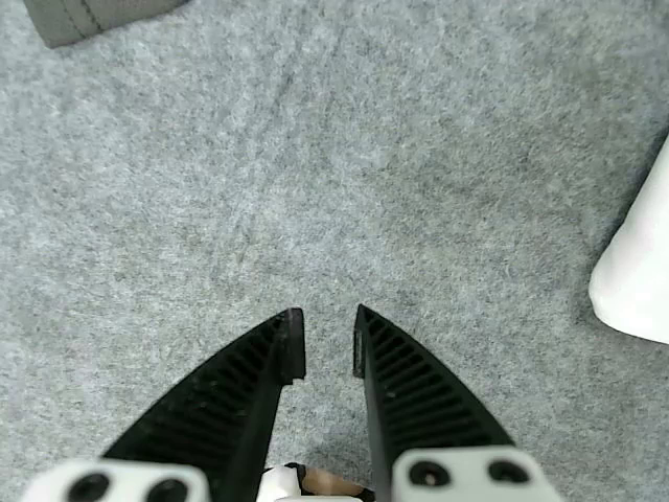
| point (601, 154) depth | 17 centimetres. |
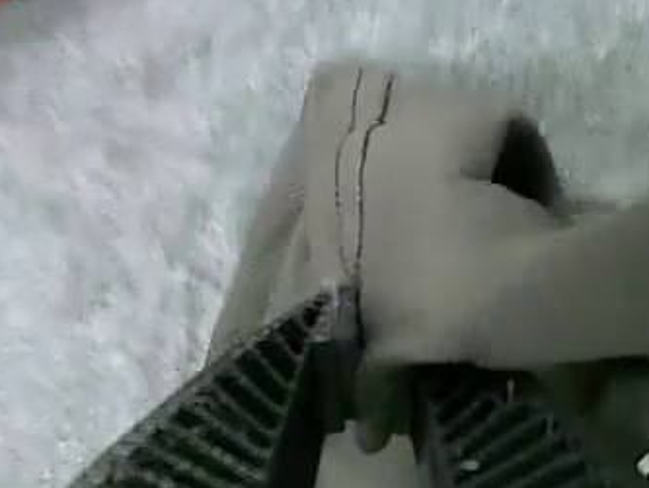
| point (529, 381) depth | 11 centimetres. |
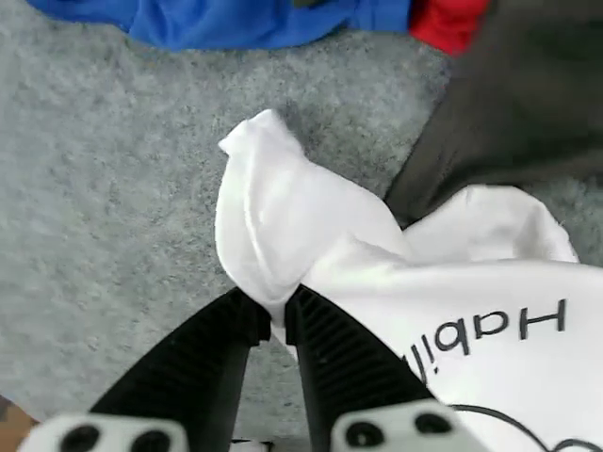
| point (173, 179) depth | 20 centimetres. |
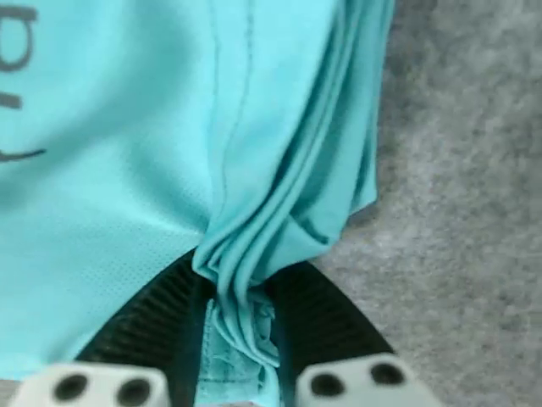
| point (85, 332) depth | 13 centimetres. |
